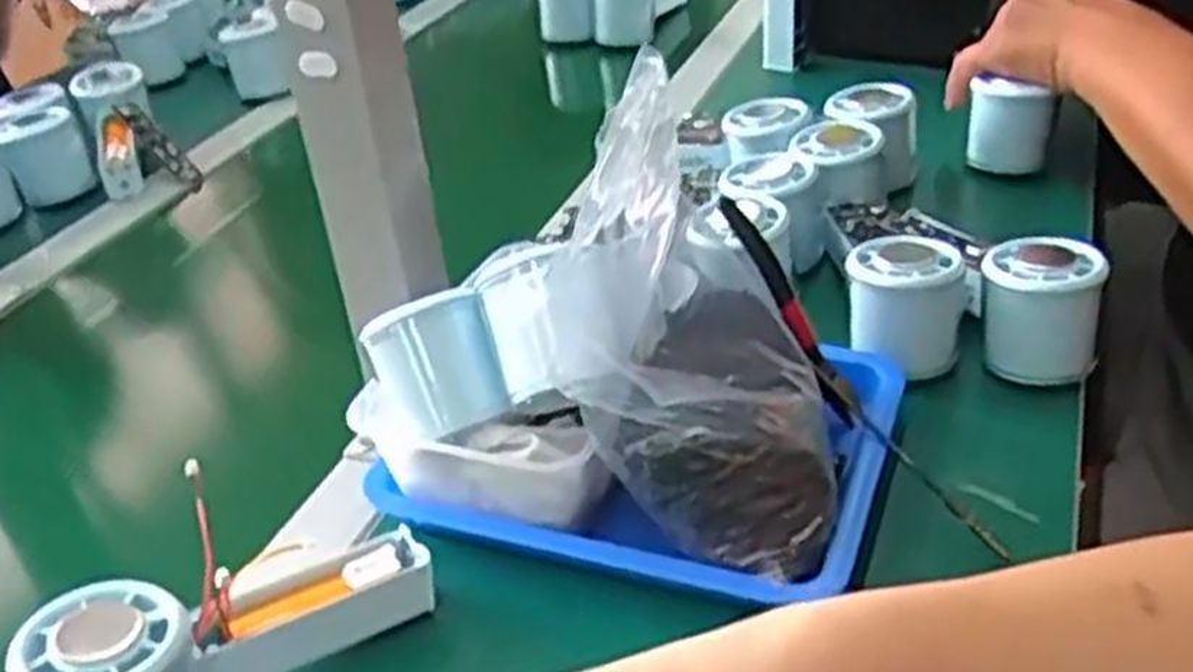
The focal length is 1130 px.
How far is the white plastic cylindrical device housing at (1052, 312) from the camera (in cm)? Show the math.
Edge pixels: (1044, 236), (1044, 386)
Actual size ≈ 7.5 cm
Size in pixels = 386 - 236 = 150 px
Distance from the camera = focal length × actual size / size in pixels = 1130 × 7.5 / 150 = 56.5 cm
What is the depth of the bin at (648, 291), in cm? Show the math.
Edge pixels: (674, 143), (364, 492)
Actual size ≈ 20.3 cm
Size in pixels = √((674 - 364)² + (492 - 143)²) = 467 px
Distance from the camera = focal length × actual size / size in pixels = 1130 × 20.3 / 467 = 49.1 cm
